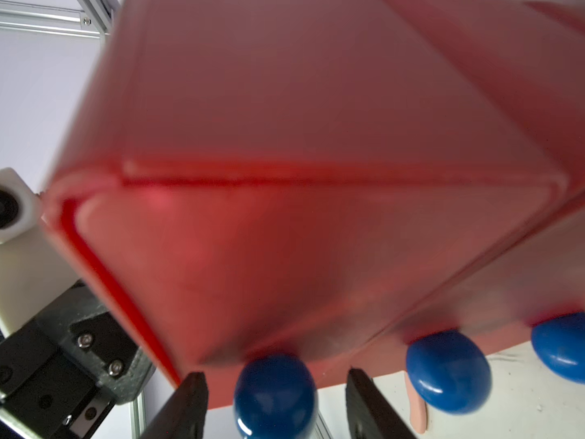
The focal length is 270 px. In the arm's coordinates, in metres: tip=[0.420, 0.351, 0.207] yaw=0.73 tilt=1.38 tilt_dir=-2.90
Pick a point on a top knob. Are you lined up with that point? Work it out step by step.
Top knob: pixel (273, 404)
Going straight down, the gripper lands at: (273, 386)
Error right in the image: about 0.006 m
Error up in the image: about -0.002 m
Image right, in the arm's axes = (cos(yaw), sin(yaw)) = (cos(0.73), sin(0.73)) = (0.745, 0.667)
Image up, in the arm's axes = (-sin(yaw), cos(yaw)) = (-0.667, 0.745)
Move = error right * image right + error up * image up = 0.006 * (0.745, 0.667) + (-0.002) * (-0.667, 0.745) = (0.006, 0.003) m
Target = tip + move = (0.420, 0.351) + (0.006, 0.003) = (0.426, 0.354) m
Length of the move = sqrt(0.006^2 + 0.003^2) = 0.007 m
Lined up (within 0.02 m)? 0.007 < 0.02, so yes
